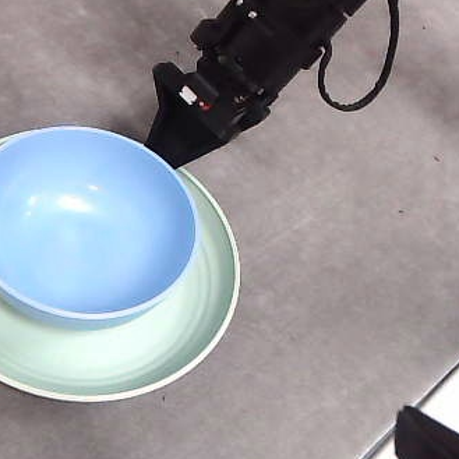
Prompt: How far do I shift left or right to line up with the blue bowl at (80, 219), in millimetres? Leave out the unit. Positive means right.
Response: -58

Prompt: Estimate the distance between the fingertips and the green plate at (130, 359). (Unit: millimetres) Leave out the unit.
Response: 264

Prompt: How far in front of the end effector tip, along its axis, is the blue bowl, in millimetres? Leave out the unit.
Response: 309

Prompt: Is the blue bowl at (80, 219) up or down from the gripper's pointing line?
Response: down

